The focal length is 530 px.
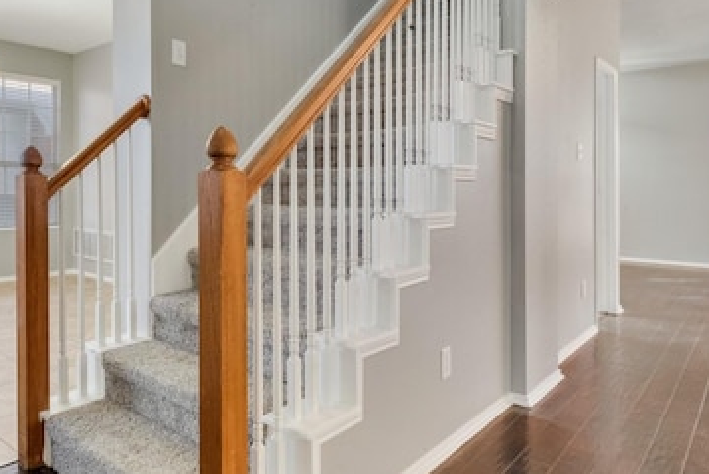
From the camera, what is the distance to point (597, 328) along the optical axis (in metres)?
4.48

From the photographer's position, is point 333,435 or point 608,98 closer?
point 333,435

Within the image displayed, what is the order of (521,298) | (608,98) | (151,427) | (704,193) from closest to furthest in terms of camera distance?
(151,427)
(521,298)
(608,98)
(704,193)

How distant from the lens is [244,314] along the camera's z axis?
1389 millimetres

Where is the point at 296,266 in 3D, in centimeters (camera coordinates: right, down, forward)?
(-19, 8, 162)

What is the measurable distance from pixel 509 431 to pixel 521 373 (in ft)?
1.19

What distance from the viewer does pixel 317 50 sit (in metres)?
3.37

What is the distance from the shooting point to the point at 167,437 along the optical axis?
6.41 feet

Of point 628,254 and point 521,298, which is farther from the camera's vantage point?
point 628,254

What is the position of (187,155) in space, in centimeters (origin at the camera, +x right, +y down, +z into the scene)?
(-83, -40, 252)

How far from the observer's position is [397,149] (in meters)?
2.03

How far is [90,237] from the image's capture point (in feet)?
18.2

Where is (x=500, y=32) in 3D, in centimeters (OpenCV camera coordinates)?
(75, -108, 282)

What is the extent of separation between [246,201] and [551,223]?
2.27 m

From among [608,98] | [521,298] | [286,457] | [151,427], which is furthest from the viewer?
[608,98]

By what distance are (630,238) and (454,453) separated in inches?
270

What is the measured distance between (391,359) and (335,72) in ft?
3.33

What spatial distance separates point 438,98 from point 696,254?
6923mm

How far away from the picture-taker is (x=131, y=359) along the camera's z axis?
2.14m

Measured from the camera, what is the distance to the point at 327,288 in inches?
66.6

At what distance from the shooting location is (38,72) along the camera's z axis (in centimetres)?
592

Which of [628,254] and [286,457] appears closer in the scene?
[286,457]

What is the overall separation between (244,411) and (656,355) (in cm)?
329
